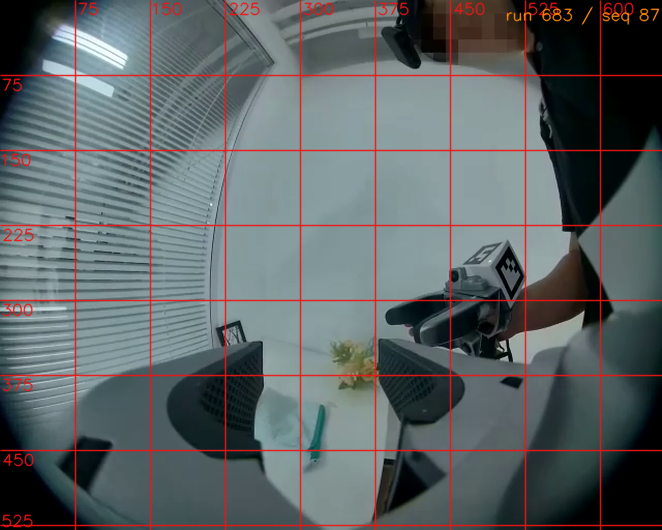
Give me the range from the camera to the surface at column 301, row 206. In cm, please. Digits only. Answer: 70.5
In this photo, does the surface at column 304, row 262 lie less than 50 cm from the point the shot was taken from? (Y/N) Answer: N
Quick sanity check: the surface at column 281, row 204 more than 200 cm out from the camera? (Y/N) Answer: N
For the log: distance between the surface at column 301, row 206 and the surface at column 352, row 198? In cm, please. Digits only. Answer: 24.1
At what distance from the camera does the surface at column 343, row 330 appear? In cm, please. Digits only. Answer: 62.6
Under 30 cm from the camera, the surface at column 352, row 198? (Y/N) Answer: N
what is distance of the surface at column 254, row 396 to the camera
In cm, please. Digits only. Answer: 6.3
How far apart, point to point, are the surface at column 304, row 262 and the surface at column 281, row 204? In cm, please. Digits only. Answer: 32.6
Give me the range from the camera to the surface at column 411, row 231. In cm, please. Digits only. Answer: 55.7
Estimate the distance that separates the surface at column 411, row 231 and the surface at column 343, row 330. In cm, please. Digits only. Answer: 48.6
